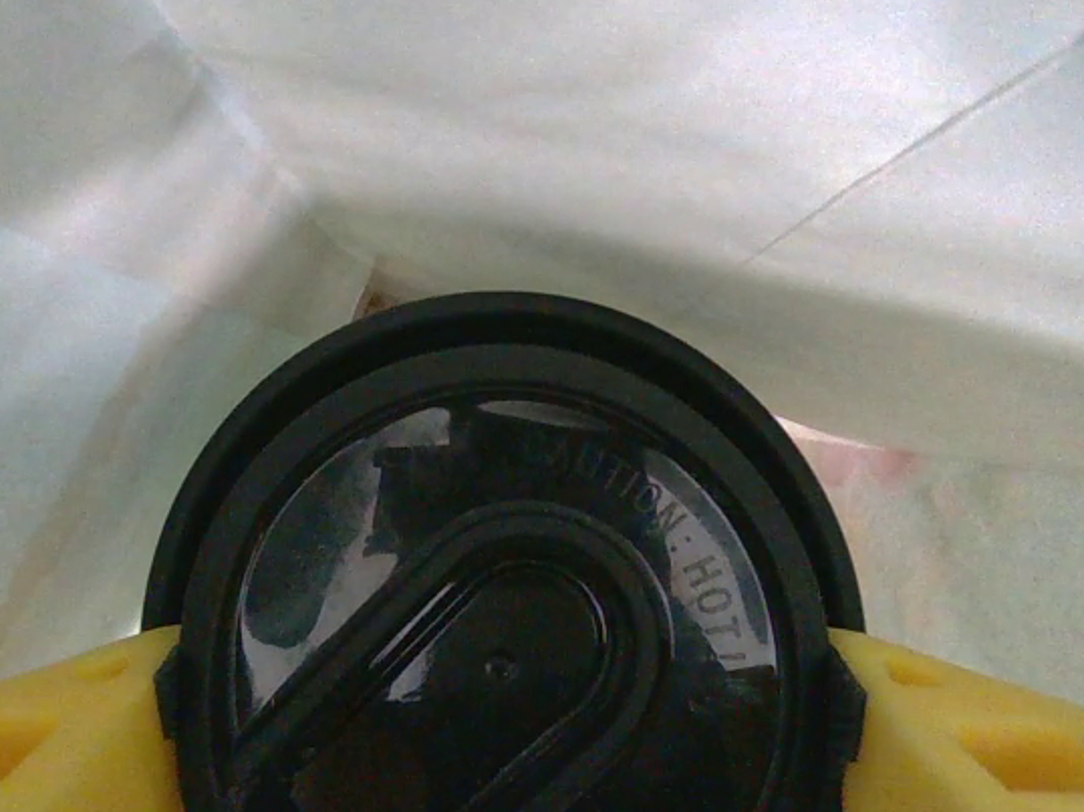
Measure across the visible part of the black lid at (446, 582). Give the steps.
Real span ≈ 8.4 cm
Edges: (149, 584), (853, 580)
Span in the image = √((853 - 149)² + (584 - 580)²) = 704 px
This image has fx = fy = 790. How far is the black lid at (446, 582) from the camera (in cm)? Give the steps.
Depth = focal length · real span / span in the image = 790 · 8.4 / 704 = 9.4 cm
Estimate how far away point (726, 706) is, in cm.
8.6
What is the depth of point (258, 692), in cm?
8.6
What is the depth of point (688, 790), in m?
0.084
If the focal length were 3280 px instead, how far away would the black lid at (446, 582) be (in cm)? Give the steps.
Depth = focal length · real span / span in the image = 3280 · 8.4 / 704 = 39.1 cm
